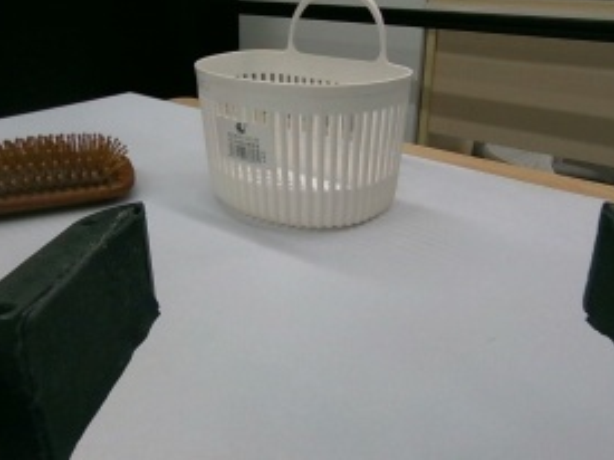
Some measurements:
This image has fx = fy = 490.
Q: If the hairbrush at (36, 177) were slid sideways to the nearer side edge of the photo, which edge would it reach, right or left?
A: left
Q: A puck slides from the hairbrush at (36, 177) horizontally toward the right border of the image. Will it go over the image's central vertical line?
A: yes
